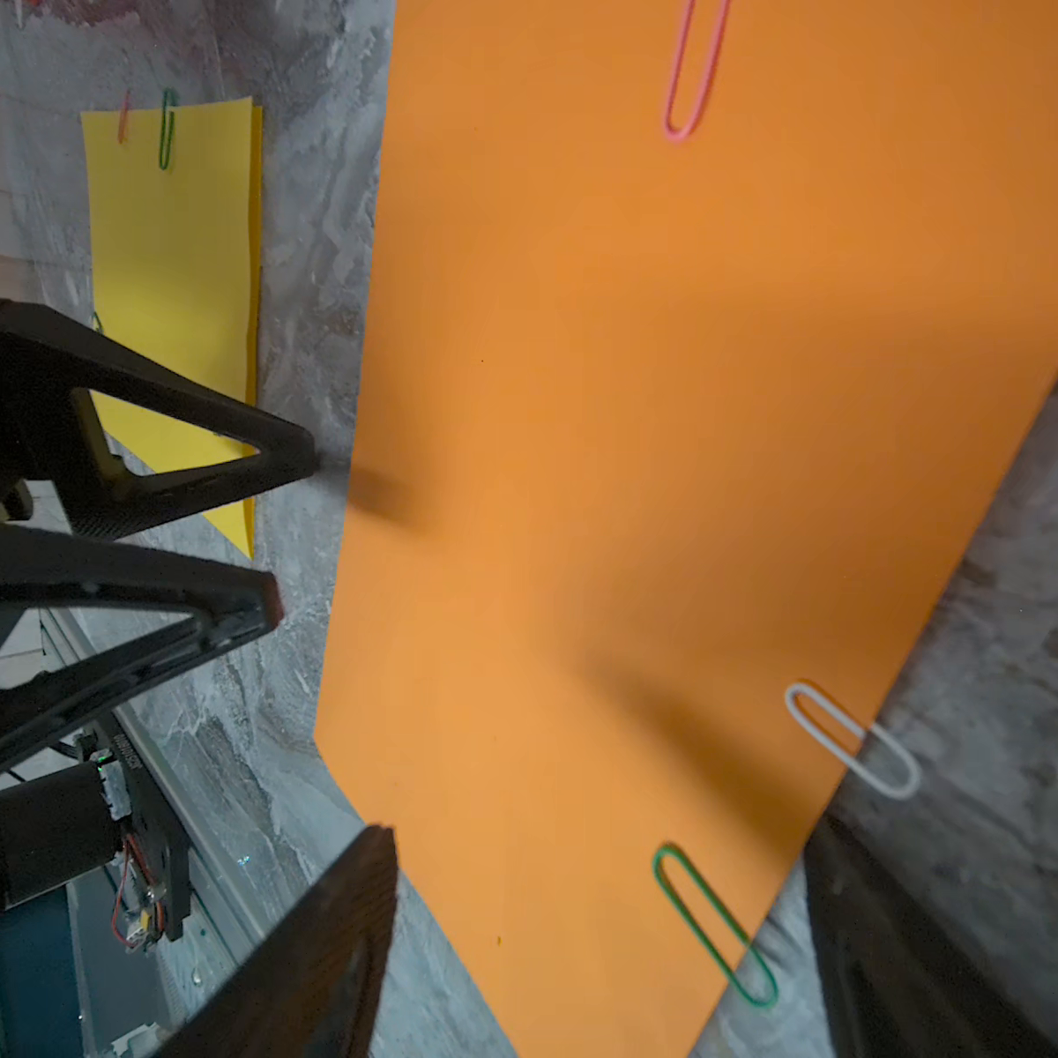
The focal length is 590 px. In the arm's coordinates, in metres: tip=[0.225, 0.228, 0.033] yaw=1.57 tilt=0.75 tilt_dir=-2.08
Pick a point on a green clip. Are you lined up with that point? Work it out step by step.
Green clip: at (714, 924)
Where the gripper would land, going straight down: (685, 795)
Error right in the image ≈ 0.007 m
Error up in the image ≈ -0.023 m
Image right, in the arm's axes = (cos(yaw), sin(yaw)) = (cos(1.57), sin(1.57)) = (0.001, 1.000)
Image up, in the arm's axes = (-sin(yaw), cos(yaw)) = (-1.000, 0.001)
Move = error right × image right + error up × image up = 0.007 × (0.001, 1.000) + (-0.023) × (-1.000, 0.001) = (0.023, 0.007) m
Goal = tip + move = (0.225, 0.228) + (0.023, 0.007) = (0.248, 0.235) m
Distance to move = √(0.023² + 0.007²) = 0.024 m
Lined up (within 0.02 m)? 0.024 ≥ 0.02, so no
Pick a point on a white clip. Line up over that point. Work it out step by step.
White clip: at (853, 739)
Where the gripper would land, going straight down: (685, 795)
Error right in the image ≈ 0.030 m
Error up in the image ≈ 0.020 m
Image right, in the arm's axes = (cos(yaw), sin(yaw)) = (cos(1.57), sin(1.57)) = (0.001, 1.000)
Image up, in the arm's axes = (-sin(yaw), cos(yaw)) = (-1.000, 0.001)
Move = error right × image right + error up × image up = 0.030 × (0.001, 1.000) + 0.020 × (-1.000, 0.001) = (-0.020, 0.030) m
Goal = tip + move = (0.225, 0.228) + (-0.020, 0.030) = (0.205, 0.258) m
Distance to move = √((-0.020)² + 0.030²) = 0.036 m
Lined up before moving (within 0.02 m)? 0.036 ≥ 0.02, so no
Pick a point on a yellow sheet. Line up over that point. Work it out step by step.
Yellow sheet: at (174, 257)
Where the gripper would land, going straight down: (685, 795)
Error right in the image ≈ -0.247 m
Error up in the image ≈ 0.131 m
Image right, in the arm's axes = (cos(yaw), sin(yaw)) = (cos(1.57), sin(1.57)) = (0.001, 1.000)
Image up, in the arm's axes = (-sin(yaw), cos(yaw)) = (-1.000, 0.001)
Move = error right × image right + error up × image up = -0.247 × (0.001, 1.000) + 0.131 × (-1.000, 0.001) = (-0.131, -0.247) m
Goal = tip + move = (0.225, 0.228) + (-0.131, -0.247) = (0.094, -0.019) m
Distance to move = √((-0.131)² + (-0.247)²) = 0.280 m
Lined up before moving (within 0.02 m)? 0.280 ≥ 0.02, so no
